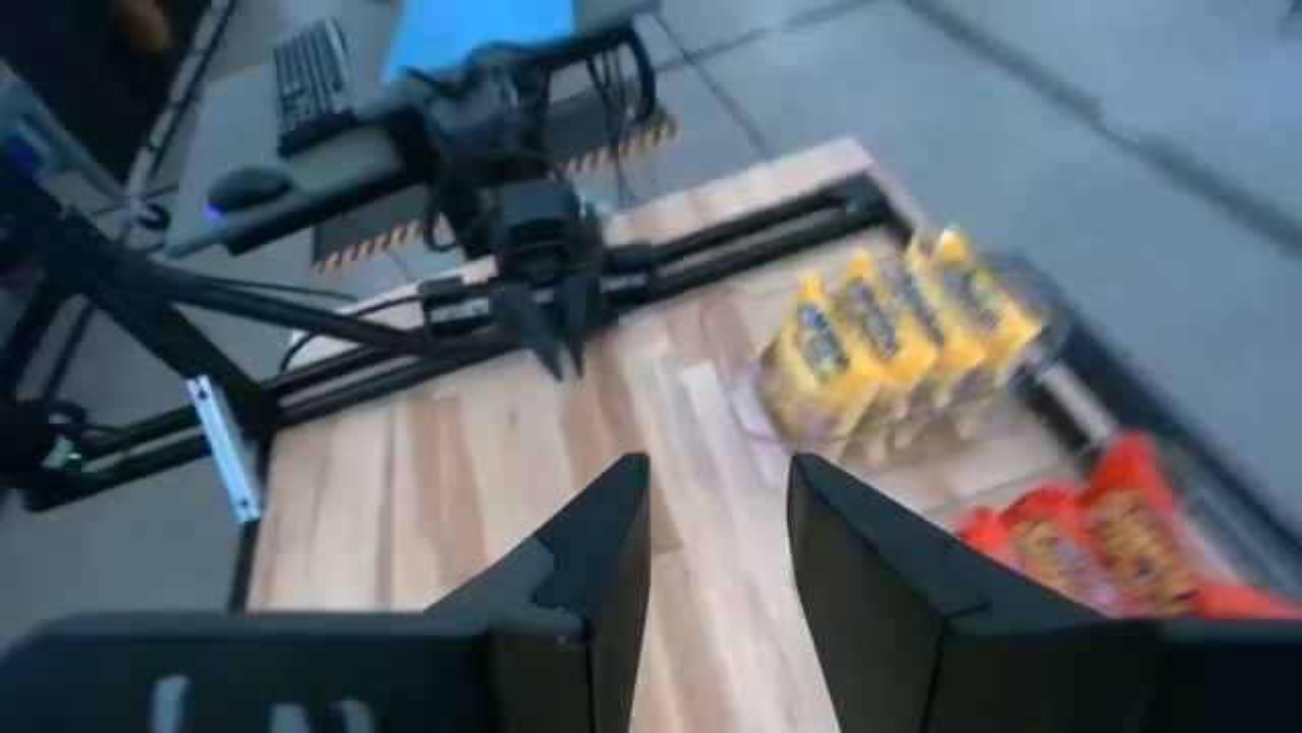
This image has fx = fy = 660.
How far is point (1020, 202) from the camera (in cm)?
186.5
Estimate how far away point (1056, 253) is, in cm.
172.0
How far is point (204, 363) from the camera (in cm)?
64.0
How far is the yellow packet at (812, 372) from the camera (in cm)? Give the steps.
Actual span ≈ 11.1 cm
Endpoints: (781, 326), (851, 431)
Apparent span = √((851 − 781)² + (431 − 326)²) = 126 px
Distance = focal length × actual span / apparent span = 660 × 11.1 / 126 = 58.1 cm
